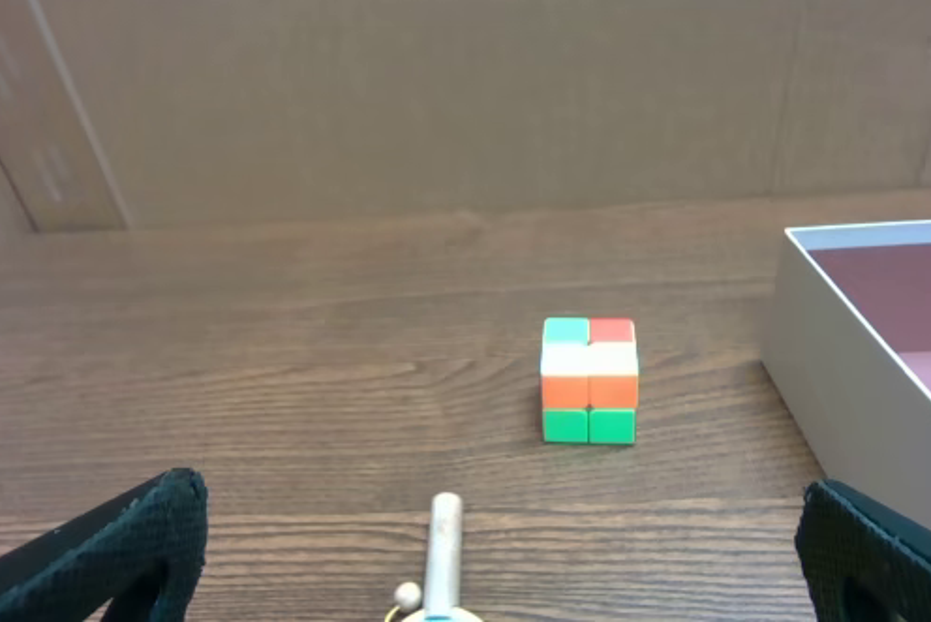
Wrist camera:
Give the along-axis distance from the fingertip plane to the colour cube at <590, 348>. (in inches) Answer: 8.0 inches
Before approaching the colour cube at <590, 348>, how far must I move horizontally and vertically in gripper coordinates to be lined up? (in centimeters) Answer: right 4.3 centimeters, down 10.0 centimeters
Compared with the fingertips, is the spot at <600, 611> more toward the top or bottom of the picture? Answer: bottom
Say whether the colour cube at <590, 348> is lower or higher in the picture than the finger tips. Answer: higher
